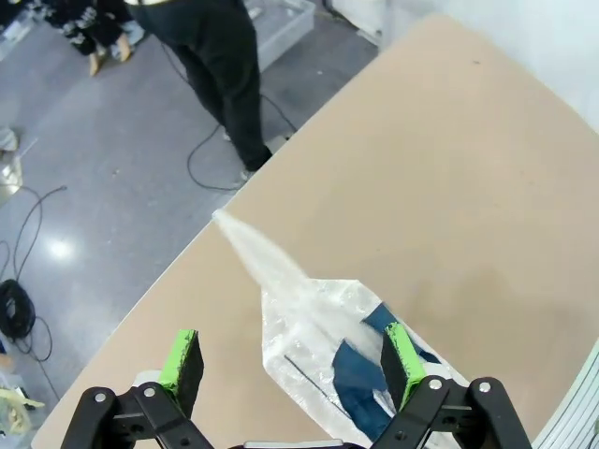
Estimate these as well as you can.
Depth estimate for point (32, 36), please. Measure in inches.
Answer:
84.8 inches
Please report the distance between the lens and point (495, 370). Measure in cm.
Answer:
36.9 centimeters
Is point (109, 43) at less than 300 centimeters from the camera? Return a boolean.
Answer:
True
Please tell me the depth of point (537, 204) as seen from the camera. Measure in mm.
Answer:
413 millimeters
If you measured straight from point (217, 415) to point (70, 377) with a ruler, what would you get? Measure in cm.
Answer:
144.9 centimeters
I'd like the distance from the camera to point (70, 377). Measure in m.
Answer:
1.328 meters
